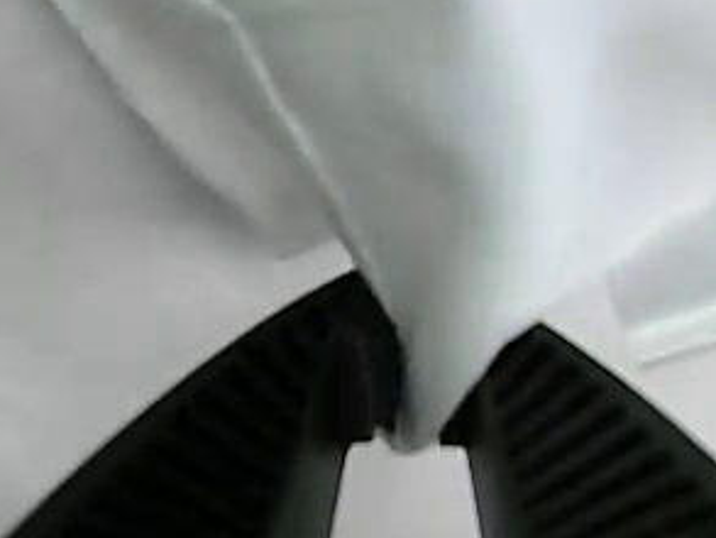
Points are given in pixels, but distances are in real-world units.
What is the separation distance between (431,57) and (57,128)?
52 mm

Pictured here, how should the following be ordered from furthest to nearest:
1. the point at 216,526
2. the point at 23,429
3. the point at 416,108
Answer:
1. the point at 23,429
2. the point at 416,108
3. the point at 216,526

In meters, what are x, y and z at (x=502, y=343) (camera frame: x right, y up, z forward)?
(0.017, -0.009, 0.129)

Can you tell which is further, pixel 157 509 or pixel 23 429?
pixel 23 429

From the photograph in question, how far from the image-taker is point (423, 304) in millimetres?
137

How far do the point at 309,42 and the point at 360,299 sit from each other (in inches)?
1.37

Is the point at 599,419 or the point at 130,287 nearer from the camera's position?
the point at 599,419

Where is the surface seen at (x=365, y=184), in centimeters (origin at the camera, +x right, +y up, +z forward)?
(0.1, 1.1, 14.6)

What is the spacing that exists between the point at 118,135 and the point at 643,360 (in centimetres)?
9.0

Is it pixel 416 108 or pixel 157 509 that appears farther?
pixel 416 108

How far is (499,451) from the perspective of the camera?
0.111 meters

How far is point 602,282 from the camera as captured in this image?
0.555 ft

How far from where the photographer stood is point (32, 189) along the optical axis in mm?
159

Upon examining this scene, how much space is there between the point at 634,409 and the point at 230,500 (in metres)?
0.040

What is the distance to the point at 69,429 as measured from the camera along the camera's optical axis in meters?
0.188

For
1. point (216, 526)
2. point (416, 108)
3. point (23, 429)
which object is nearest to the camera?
point (216, 526)

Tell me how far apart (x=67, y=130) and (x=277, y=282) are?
38mm

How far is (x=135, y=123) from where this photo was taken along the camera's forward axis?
0.152m

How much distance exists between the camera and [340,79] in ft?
0.474

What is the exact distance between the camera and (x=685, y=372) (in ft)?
0.598

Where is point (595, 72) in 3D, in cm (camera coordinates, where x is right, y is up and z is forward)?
(3.2, 2.6, 14.7)

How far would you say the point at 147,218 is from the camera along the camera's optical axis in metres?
0.162

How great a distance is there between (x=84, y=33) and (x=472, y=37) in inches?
1.98
